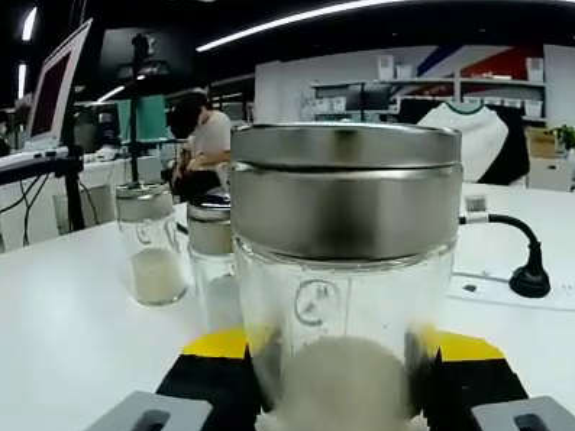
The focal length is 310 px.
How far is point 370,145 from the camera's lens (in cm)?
4.9

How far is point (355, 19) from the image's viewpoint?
158.80 inches

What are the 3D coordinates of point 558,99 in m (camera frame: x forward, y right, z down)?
(2.741, 3.689, -1.603)

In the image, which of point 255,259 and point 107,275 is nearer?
point 255,259

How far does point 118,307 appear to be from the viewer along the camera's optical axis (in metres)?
0.208

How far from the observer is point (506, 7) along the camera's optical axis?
259.1 centimetres

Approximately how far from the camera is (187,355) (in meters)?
0.086

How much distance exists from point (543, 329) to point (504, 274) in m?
0.085

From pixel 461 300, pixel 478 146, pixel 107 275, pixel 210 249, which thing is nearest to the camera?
pixel 210 249

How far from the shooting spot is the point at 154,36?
4.919 ft

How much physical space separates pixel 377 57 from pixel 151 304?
5.280 m

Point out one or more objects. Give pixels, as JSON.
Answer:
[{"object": "black gooseneck cable", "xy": [533, 279]}, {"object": "white table", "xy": [13, 355]}, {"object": "glass seasoning bottle", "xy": [345, 326]}]

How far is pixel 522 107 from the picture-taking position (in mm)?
3152

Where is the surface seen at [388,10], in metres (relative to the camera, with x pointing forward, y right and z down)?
(3.556, 1.368, -3.017)

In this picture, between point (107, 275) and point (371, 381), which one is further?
point (107, 275)

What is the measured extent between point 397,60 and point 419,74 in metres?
0.458

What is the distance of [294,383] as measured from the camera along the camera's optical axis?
66 millimetres

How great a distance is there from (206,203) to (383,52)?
5.268 m
